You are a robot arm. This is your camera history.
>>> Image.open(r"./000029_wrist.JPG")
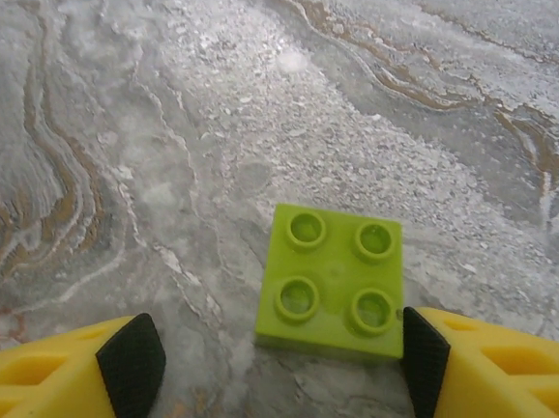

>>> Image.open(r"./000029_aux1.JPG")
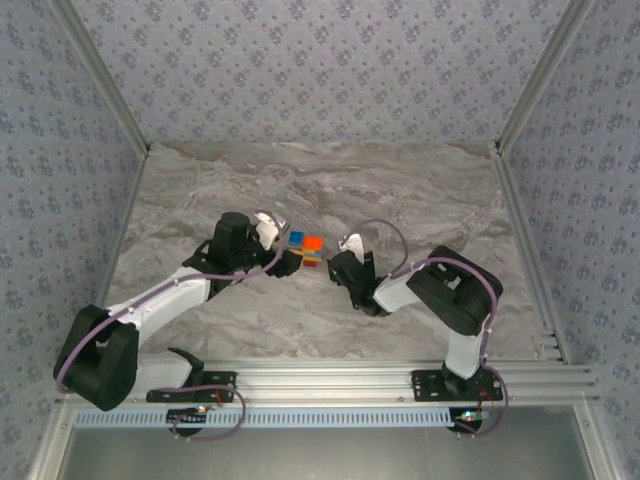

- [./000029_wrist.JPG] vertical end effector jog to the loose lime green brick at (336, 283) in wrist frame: up 1.6 centimetres
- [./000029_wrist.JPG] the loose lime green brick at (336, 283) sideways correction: right 1.4 centimetres
